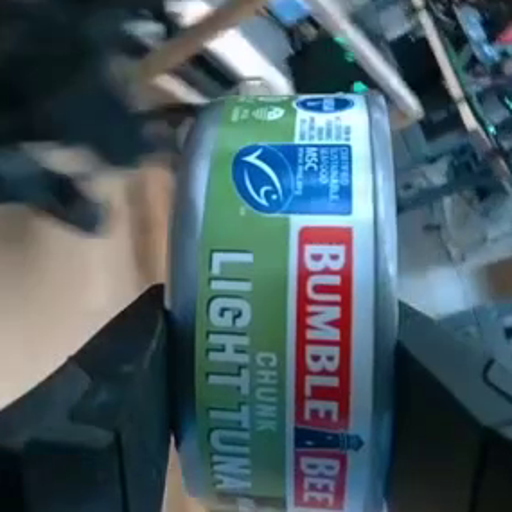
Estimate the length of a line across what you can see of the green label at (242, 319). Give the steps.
Actual size ≈ 6.5 cm
Edges: (238, 497), (248, 98)
Size in pixels = √((248 - 238)² + (497 - 98)²) = 399 px
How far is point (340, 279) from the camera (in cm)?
8.2
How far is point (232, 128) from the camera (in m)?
0.096
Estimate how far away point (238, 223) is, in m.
0.087
